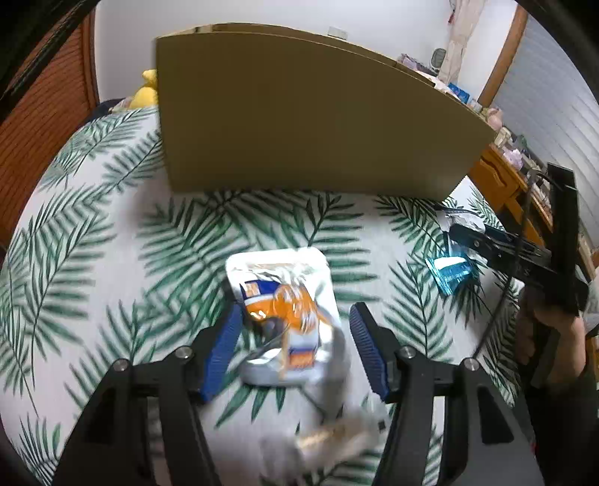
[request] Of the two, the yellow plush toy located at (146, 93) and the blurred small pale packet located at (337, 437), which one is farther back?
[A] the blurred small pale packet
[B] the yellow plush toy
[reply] B
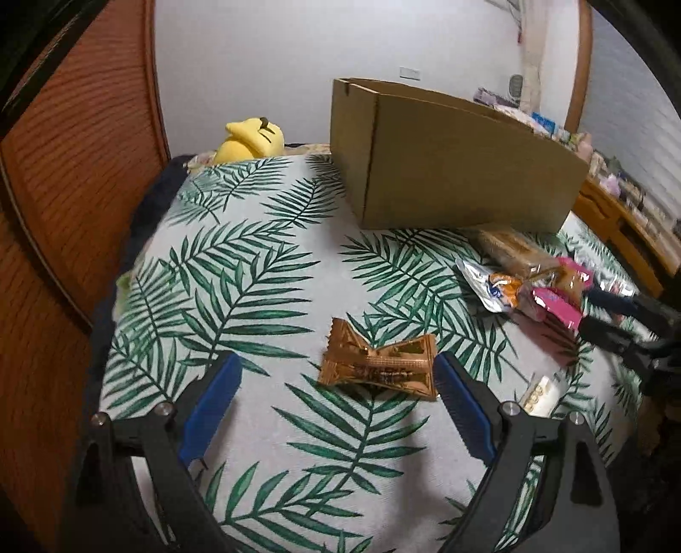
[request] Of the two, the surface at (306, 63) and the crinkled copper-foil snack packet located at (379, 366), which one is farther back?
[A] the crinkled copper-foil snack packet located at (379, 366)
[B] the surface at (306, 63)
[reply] B
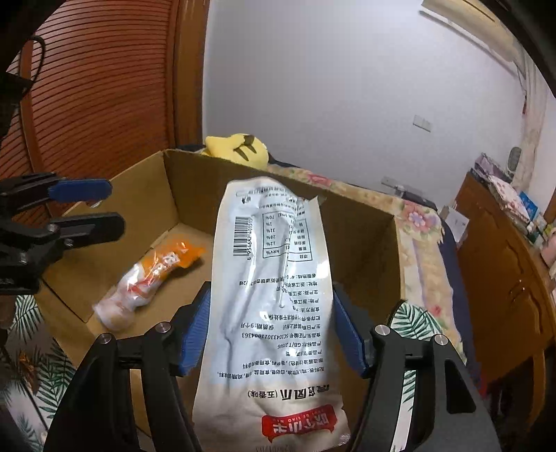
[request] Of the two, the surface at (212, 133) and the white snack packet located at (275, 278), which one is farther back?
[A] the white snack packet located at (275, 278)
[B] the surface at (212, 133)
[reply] B
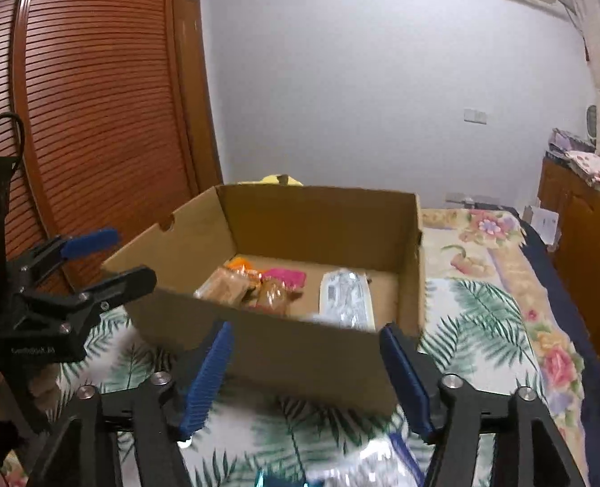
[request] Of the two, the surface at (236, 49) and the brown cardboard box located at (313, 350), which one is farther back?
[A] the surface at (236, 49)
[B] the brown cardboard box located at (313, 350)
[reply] A
